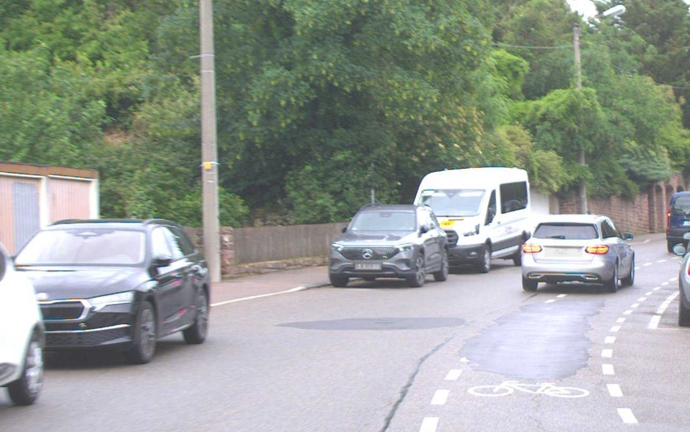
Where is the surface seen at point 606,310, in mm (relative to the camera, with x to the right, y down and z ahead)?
(4477, 1608, 30746)

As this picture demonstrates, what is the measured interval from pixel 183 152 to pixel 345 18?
10135mm

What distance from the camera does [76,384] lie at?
17.8 m

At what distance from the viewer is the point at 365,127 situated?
52193 millimetres

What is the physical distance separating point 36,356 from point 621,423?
4695 millimetres

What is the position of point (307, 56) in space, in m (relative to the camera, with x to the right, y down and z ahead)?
(-0.98, -4.15, 47.50)

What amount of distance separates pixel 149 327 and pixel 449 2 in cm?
3019

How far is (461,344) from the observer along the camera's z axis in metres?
22.4

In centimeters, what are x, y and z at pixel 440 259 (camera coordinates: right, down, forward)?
(194, 88, 3676)

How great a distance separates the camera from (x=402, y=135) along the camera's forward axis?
166ft

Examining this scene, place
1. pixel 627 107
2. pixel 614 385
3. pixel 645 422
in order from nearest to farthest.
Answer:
1. pixel 645 422
2. pixel 614 385
3. pixel 627 107

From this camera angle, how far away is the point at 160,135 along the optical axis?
5504 cm

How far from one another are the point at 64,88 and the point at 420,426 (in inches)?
1525

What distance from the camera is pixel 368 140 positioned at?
48502 millimetres

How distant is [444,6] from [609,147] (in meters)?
25.8

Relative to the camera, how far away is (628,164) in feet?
243

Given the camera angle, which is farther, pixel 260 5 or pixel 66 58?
pixel 66 58

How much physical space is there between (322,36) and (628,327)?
68.0ft

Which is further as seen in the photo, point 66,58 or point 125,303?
point 66,58

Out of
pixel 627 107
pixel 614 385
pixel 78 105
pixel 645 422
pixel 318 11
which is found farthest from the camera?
pixel 627 107

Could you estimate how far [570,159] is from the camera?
2724 inches

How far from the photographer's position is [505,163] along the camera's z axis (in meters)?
53.4
